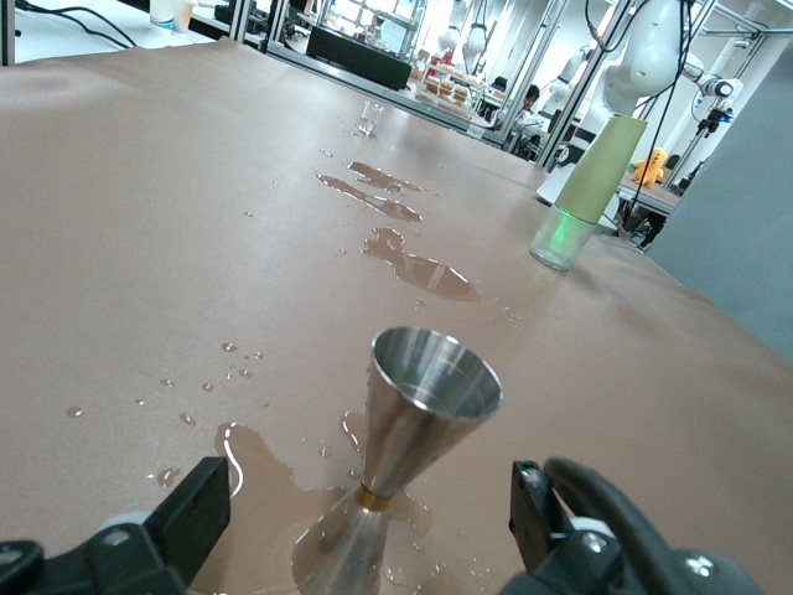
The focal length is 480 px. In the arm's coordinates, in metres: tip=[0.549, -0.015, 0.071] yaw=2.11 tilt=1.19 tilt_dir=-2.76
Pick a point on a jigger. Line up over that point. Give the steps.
Jigger: pixel (403, 439)
Spot straight below the gripper: (370, 484)
Gap right in the image ≈ 0.004 m
Gap up in the image ≈ 0.000 m
Image right, in the arm's axes = (cos(yaw), sin(yaw)) = (cos(2.11), sin(2.11)) = (-0.513, 0.858)
Image up, in the arm's axes = (-sin(yaw), cos(yaw)) = (-0.858, -0.513)
Move = gap right × image right + gap up × image up = 0.004 × (-0.513, 0.858) + 0.000 × (-0.858, -0.513) = (-0.002, 0.003) m
New position = tip + move = (0.549, -0.015) + (-0.002, 0.003) = (0.547, -0.012) m
Distance to move = √((-0.002)² + 0.003²) = 0.004 m
Lined up before moving (within 0.02 m)? 0.004 < 0.02, so yes
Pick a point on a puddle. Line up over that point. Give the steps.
Puddle: pixel (267, 465)
Spot straight below the gripper: (370, 484)
Gap right in the image ≈ -0.035 m
Gap up in the image ≈ 0.063 m
Image right, in the arm's axes = (cos(yaw), sin(yaw)) = (cos(2.11), sin(2.11)) = (-0.513, 0.858)
Image up, in the arm's axes = (-sin(yaw), cos(yaw)) = (-0.858, -0.513)
Move = gap right × image right + gap up × image up = -0.035 × (-0.513, 0.858) + 0.063 × (-0.858, -0.513) = (-0.036, -0.062) m
New position = tip + move = (0.549, -0.015) + (-0.036, -0.062) = (0.513, -0.077) m
Distance to move = √((-0.036)² + (-0.062)²) = 0.072 m
Lined up before moving (within 0.02 m)? 0.072 ≥ 0.02, so no
